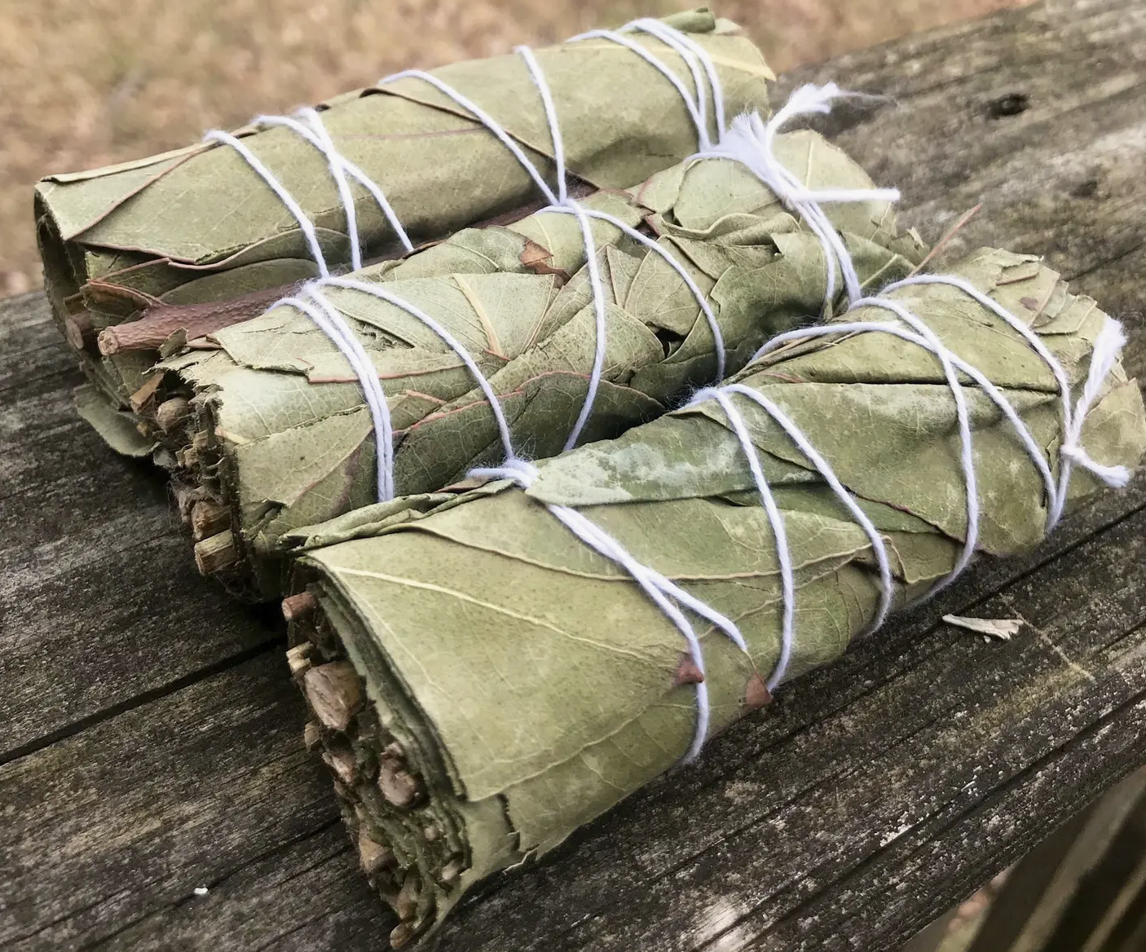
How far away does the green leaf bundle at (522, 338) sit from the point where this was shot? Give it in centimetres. Estimated at 18.3 centimetres.
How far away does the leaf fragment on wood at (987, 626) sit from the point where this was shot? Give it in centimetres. Estimated at 19.3 centimetres.
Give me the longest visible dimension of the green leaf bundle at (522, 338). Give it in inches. It comes to about 3.7 inches.
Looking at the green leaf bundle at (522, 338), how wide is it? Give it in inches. It's about 1.1 inches across.
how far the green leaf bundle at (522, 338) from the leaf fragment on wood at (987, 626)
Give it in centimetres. I get 7.3 centimetres.
